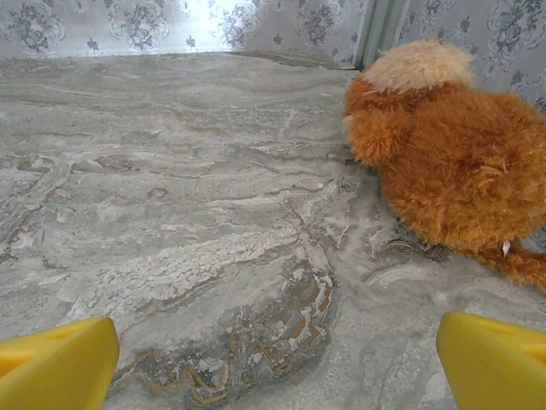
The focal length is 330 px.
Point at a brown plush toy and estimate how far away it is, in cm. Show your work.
Pixel: (444, 162)
Edges: (414, 230), (519, 97)
Size in the image = √((519 - 414)² + (230 - 97)²) = 169 px
True size ≈ 10.4 cm
Depth = focal length × true size / size in the image = 330 × 10.4 / 169 = 20.3 cm
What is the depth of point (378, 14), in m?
0.444
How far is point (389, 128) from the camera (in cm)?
21.5
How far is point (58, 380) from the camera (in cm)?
7.2
